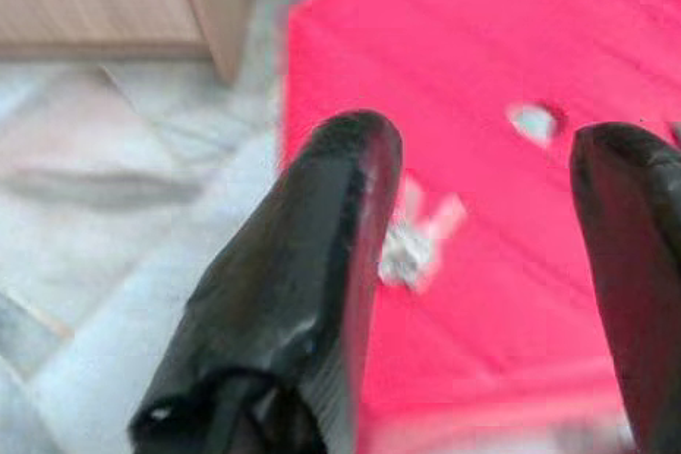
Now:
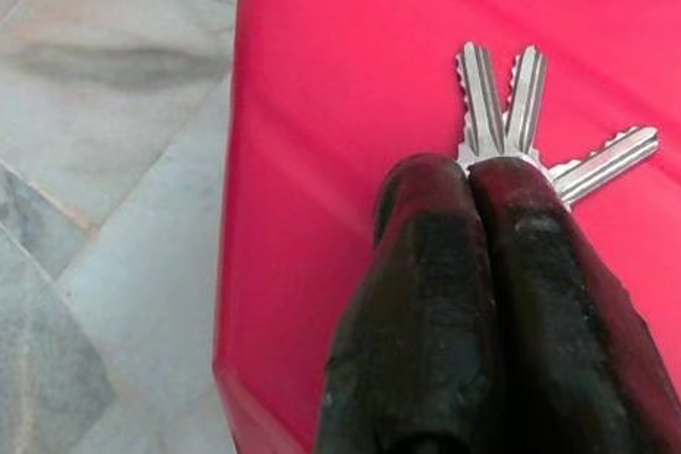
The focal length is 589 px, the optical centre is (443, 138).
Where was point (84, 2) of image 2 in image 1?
[71, 135]
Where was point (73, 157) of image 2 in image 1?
[52, 270]
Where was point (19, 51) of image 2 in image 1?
[8, 178]
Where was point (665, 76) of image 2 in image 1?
[482, 196]
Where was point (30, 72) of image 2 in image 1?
[16, 195]
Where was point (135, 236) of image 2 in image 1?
[106, 340]
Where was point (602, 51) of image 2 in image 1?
[454, 184]
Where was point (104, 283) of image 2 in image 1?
[73, 383]
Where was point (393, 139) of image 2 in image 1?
hidden
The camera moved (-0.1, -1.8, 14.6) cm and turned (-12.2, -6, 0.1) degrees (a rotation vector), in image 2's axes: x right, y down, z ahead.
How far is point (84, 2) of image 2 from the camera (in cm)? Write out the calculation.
In image 1: (71, 135)
Lens distortion: small
Without the rotation = (71, 135) rotated by (12.2, 6, -0.1) degrees = (145, 12)
Shift in x = 145 − 84 = 61 px
Pixels from centre = 145 − 443 = -298 px
Depth = (focal length × move right − pixels from centre × move ahead) ÷ shift = (589 × (-0.1) − (-298) × 14.6) ÷ 61 = (-58.9 − (-4350.8)) ÷ 61 = 4291.9 ÷ 61 = 70.4 cm
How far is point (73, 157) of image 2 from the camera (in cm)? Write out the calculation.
In image 1: (52, 270)
Lens distortion: small
Without the rotation = (52, 270) rotated by (12.2, 6, -0.1) degrees = (143, 139)
Shift in x = 143 − 73 = 70 px
Pixels from centre = 143 − 443 = -300 px
Depth = (focal length × move right − pixels from centre × move ahead) ÷ shift = (589 × (-0.1) − (-300) × 14.6) ÷ 70 = (-58.9 − (-4380)) ÷ 70 = 4321.1 ÷ 70 = 61.7 cm
